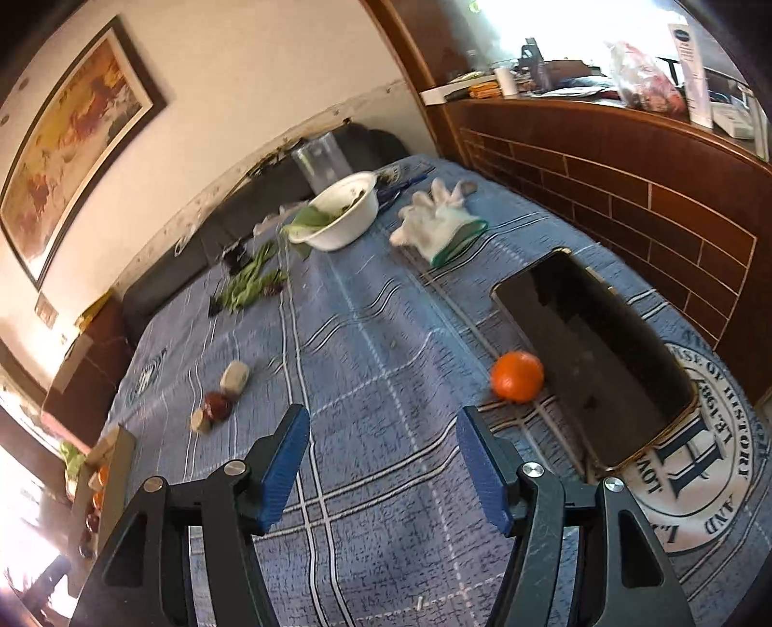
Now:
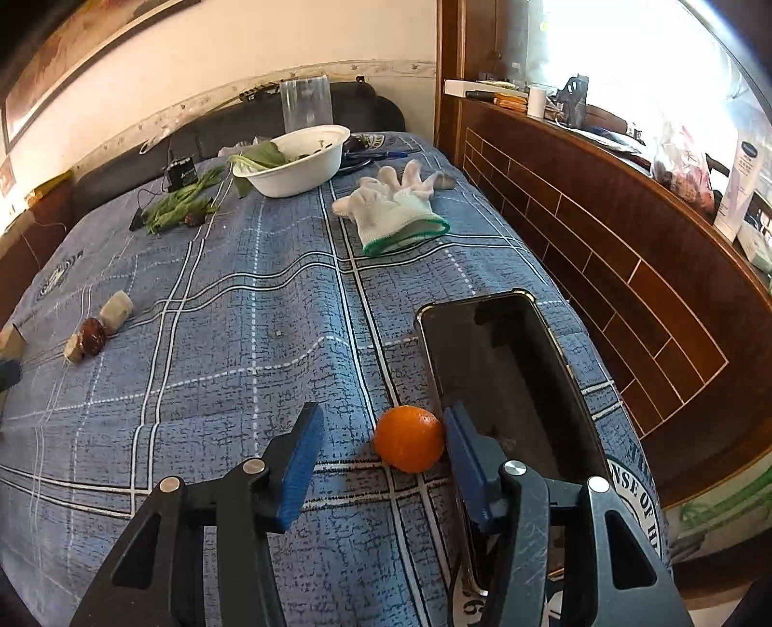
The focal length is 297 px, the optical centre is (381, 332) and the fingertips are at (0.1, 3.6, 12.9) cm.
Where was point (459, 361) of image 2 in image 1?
[534, 315]
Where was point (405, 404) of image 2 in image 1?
[506, 354]
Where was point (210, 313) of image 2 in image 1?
[328, 350]
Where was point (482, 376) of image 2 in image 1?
[553, 320]
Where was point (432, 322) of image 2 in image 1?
[504, 293]
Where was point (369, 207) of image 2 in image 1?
[420, 230]
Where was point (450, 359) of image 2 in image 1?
[527, 315]
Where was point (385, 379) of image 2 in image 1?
[486, 346]
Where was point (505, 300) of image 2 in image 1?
[550, 260]
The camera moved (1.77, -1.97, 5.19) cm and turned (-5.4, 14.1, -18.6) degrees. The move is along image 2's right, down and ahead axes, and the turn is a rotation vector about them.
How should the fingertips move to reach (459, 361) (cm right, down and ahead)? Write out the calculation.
In image 1: (534, 315)
Lens distortion: too large to triangulate
Estimated depth ~ 14.9 cm
Right of the camera = (x - centre x) * depth / focal length = (459 - 381) * 14.9 / 297 = 3.9 cm
Down from the camera = (y - centre y) * depth / focal length = (361 - 332) * 14.9 / 297 = 1.5 cm
From the fingertips = (right, down, depth) - fingertips = (3.9, 1.5, 14.9) - (0.1, 3.6, 12.9) = (3.8, -2.1, 2.0) cm
Would the fingertips close on that exact spot? no
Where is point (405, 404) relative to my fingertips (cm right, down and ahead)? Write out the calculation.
In image 1: (506, 354)
Lens distortion: too large to triangulate
Estimated depth ~ 14.8 cm
Right of the camera = (x - centre x) * depth / focal length = (405 - 381) * 14.8 / 297 = 1.2 cm
Down from the camera = (y - centre y) * depth / focal length = (404 - 332) * 14.8 / 297 = 3.6 cm
From the fingertips = (right, down, depth) - fingertips = (1.2, 3.6, 14.8) - (0.1, 3.6, 12.9) = (1.1, 0.0, 1.9) cm
Would the fingertips close on that exact spot? no
